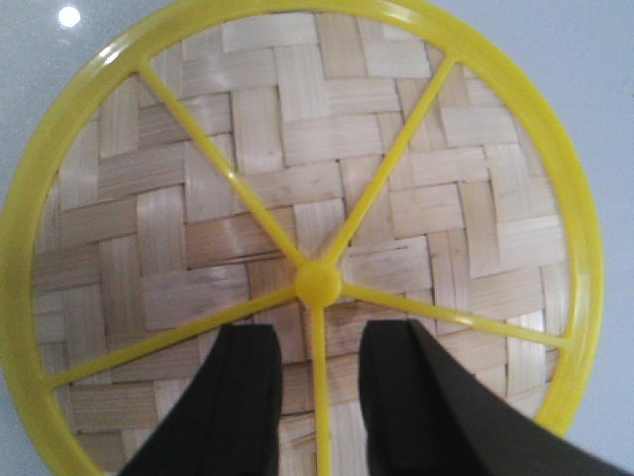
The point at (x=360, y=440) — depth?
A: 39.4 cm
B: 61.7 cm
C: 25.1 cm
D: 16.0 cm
D

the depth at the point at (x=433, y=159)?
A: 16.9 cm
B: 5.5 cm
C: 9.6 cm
A

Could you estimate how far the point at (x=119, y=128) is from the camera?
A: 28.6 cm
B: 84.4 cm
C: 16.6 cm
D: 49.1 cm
C

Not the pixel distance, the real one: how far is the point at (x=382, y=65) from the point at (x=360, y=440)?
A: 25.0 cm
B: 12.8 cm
B

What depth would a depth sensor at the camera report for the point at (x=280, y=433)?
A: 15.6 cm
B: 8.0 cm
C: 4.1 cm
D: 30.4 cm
A

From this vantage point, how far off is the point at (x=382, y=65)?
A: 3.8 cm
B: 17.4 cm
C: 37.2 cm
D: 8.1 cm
B

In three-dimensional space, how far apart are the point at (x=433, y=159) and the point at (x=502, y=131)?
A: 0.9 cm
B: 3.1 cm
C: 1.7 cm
B

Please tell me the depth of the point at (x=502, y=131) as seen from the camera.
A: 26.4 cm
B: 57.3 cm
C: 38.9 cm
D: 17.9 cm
D

